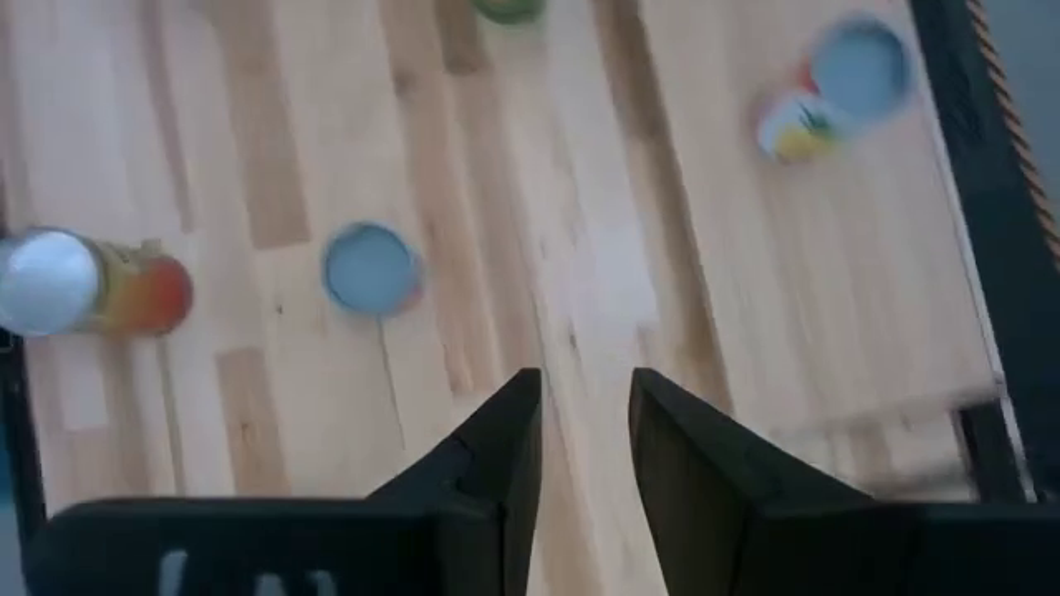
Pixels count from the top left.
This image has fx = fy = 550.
How far back from the lens is the small can seen at (83, 283)?
322 mm.
In the real world, how wide is the pale blue-topped can seen at (370, 267)?
69 mm.
Give me the depth of the pale blue-topped can seen at (370, 267).
382 mm.
